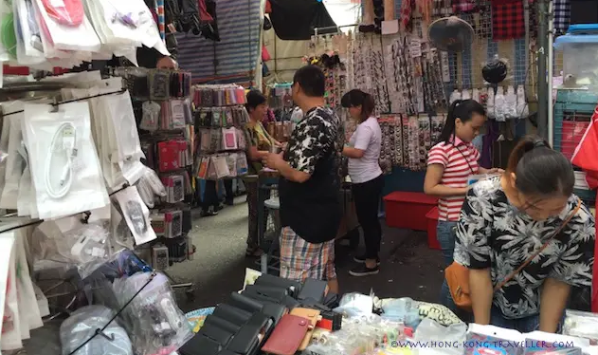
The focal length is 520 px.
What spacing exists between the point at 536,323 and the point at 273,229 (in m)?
3.72

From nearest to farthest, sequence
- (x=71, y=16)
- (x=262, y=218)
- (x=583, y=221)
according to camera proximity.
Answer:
(x=71, y=16)
(x=583, y=221)
(x=262, y=218)

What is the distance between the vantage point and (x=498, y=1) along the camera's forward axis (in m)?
5.74

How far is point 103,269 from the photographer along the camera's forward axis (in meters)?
2.15

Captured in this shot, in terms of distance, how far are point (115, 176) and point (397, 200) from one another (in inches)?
191

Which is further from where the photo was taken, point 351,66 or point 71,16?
point 351,66

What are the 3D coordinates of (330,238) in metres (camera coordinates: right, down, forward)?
(0.19, 0.36, 3.13)

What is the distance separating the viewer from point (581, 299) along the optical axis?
221 centimetres

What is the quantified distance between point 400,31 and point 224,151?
2.89 m

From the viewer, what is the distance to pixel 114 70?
3583 millimetres

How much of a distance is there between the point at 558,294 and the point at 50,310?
1.92m

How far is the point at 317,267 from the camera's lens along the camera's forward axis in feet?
10.2

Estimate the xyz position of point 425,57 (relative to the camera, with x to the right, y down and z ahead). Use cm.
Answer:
(150, -143, 626)

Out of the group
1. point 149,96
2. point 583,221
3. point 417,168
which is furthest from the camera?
point 417,168

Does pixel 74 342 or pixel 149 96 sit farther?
pixel 149 96

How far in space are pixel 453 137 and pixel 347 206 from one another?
2337mm

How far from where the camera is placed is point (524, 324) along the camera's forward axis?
2208mm

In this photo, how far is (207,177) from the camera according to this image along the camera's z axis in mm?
4884

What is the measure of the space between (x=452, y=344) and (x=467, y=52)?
511 centimetres

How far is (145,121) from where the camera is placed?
13.0 ft

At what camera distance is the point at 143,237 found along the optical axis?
6.24ft

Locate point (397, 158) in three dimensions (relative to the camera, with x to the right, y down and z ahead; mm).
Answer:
(1240, -232, 6605)

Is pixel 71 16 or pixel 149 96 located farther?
pixel 149 96
